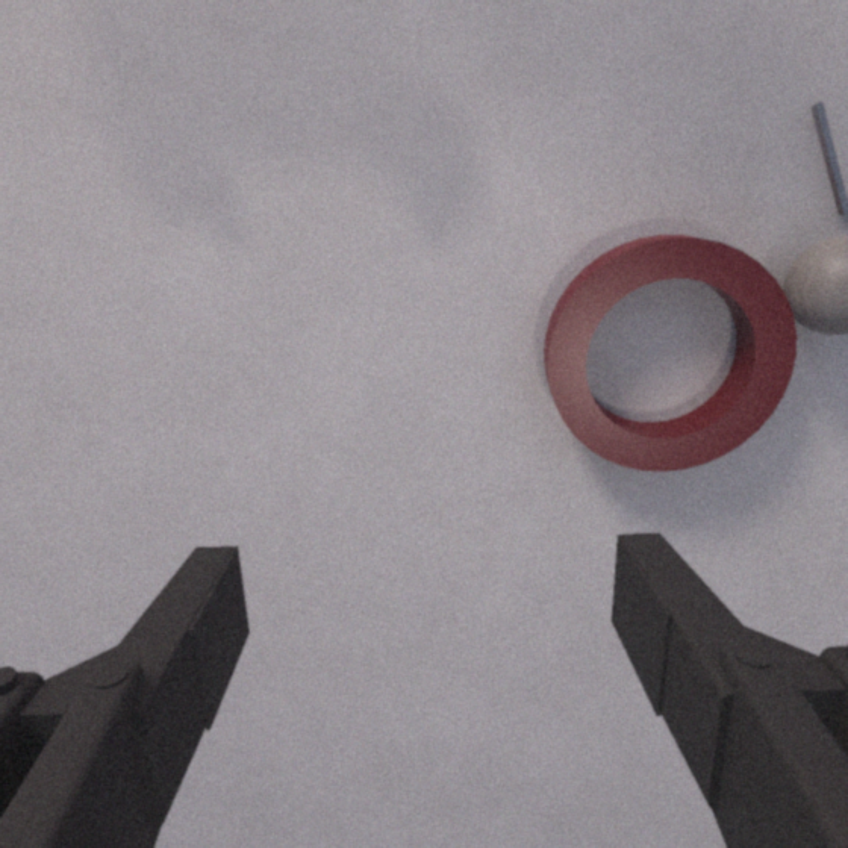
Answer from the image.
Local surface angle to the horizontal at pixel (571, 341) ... 0 degrees
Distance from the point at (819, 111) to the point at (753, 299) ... 8.2 cm
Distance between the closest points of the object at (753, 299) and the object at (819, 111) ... 4.1 cm
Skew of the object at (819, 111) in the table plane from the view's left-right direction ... 65 degrees
